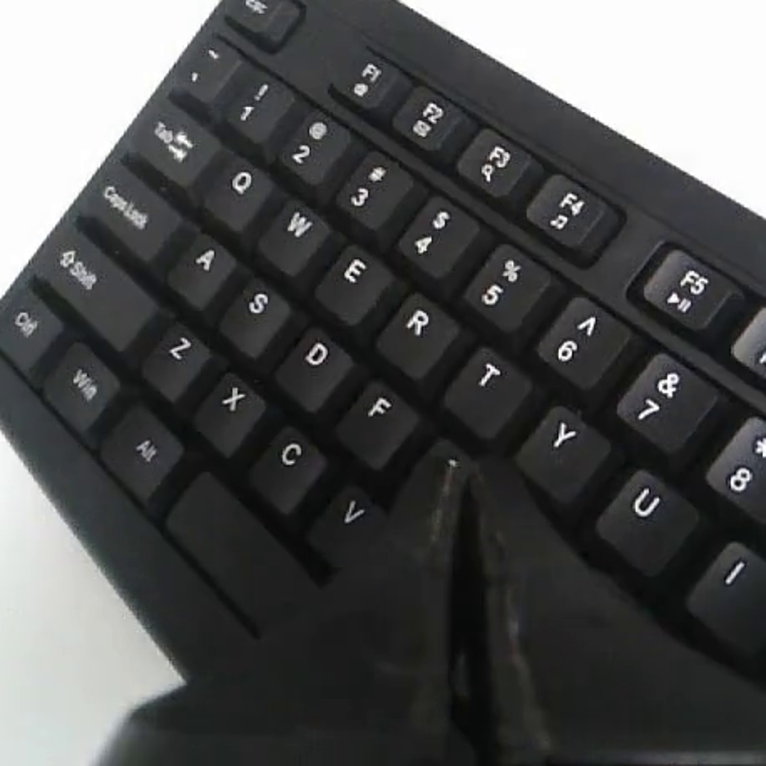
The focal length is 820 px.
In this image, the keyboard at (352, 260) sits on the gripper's left.
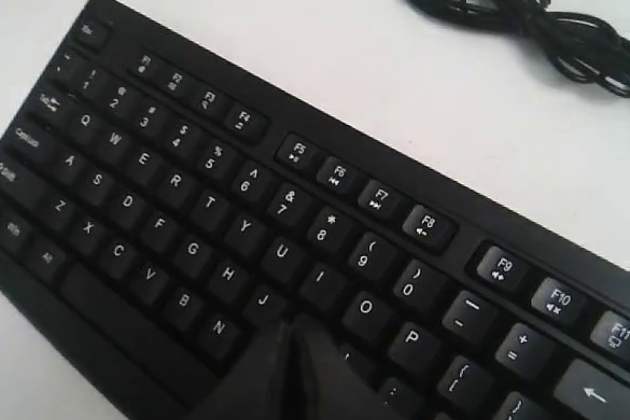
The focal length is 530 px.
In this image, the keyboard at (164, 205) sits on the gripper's left.
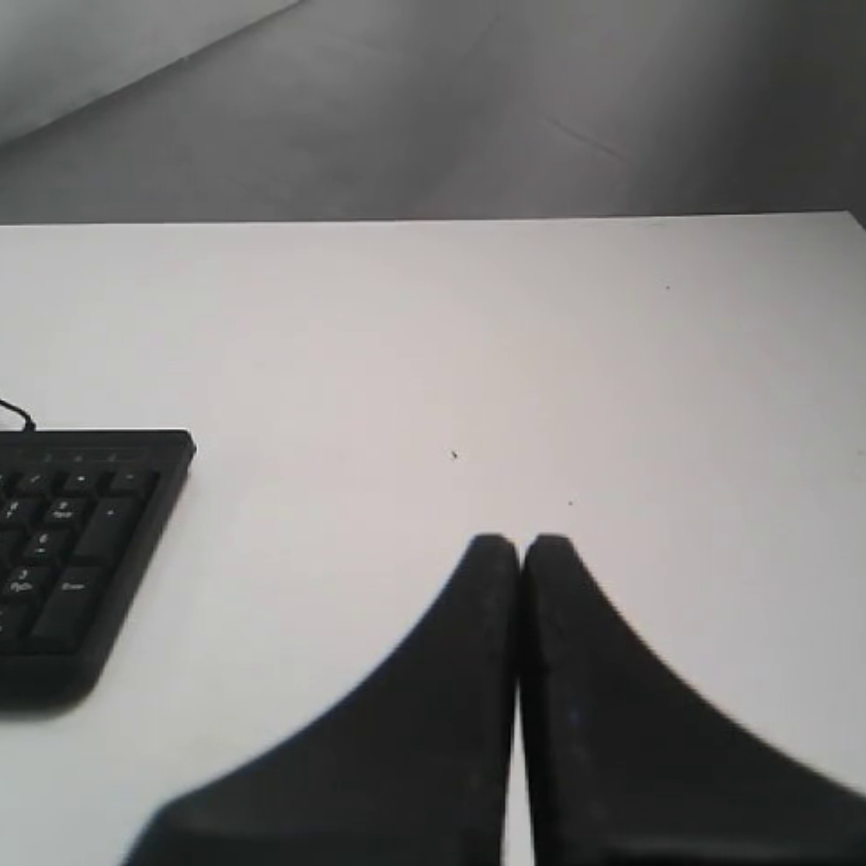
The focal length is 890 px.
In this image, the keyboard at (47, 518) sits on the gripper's left.
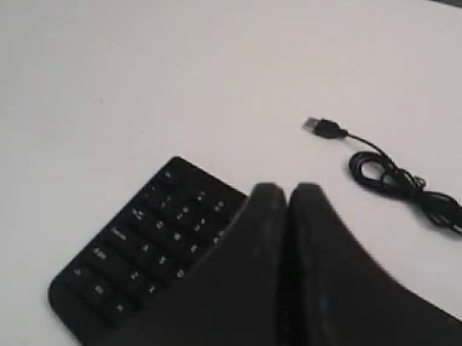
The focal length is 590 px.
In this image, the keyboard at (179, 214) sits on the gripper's left.
